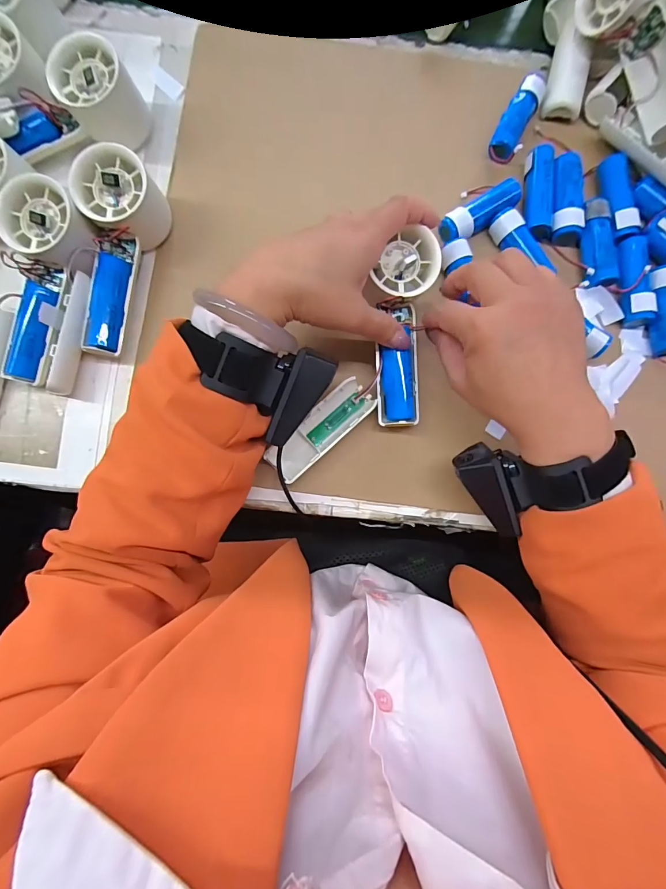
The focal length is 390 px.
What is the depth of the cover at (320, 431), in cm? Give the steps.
Opposite edges: (273, 466), (361, 385)
Actual span ≈ 9.7 cm
Span in pixels = √((361 − 273)² + (466 − 385)²) = 120 px
Distance from the camera = focal length × actual span / span in pixels = 390 × 9.7 / 120 = 31.5 cm
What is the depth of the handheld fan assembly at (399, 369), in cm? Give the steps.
Opposite edges: (412, 226), (383, 427)
Actual span ≈ 15.7 cm
Span in pixels = √((412 − 383)² + (427 − 226)²) = 203 px
Distance from the camera = focal length × actual span / span in pixels = 390 × 15.7 / 203 = 30.2 cm
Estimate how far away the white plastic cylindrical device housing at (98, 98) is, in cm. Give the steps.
Opposite edges: (68, 34), (134, 151)
Actual span ≈ 11.2 cm
Span in pixels = √((134 − 68)² + (151 − 34)²) = 134 px
Distance from the camera = focal length × actual span / span in pixels = 390 × 11.2 / 134 = 32.6 cm
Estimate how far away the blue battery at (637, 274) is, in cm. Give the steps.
Opposite edges: (627, 234), (641, 325)
Actual span ≈ 7.7 cm
Span in pixels = √((641 − 627)² + (325 − 234)²) = 92 px
Distance from the camera = focal length × actual span / span in pixels = 390 × 7.7 / 92 = 32.6 cm
